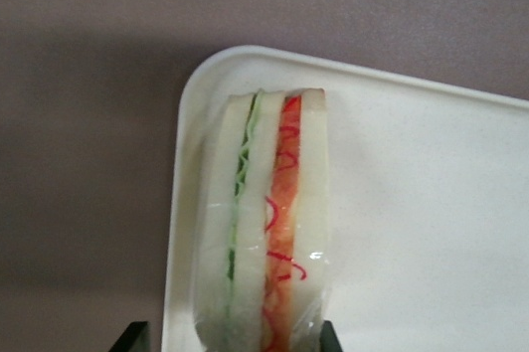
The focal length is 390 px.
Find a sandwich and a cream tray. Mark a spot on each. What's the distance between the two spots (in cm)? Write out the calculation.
Sandwich: at (262, 254), depth ≈ 13.3 cm
Cream tray: at (440, 234), depth ≈ 21.7 cm
Difference in the image plane ≈ 9.6 cm
Depth difference = 21.7 − 13.3 = 8.4 cm
Distance = √(difference in the image plane² + depth difference²) = √(9.6² + 8.4²) = 12.8 cm
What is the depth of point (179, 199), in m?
0.20
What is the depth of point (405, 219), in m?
0.21
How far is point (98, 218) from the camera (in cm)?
21.1
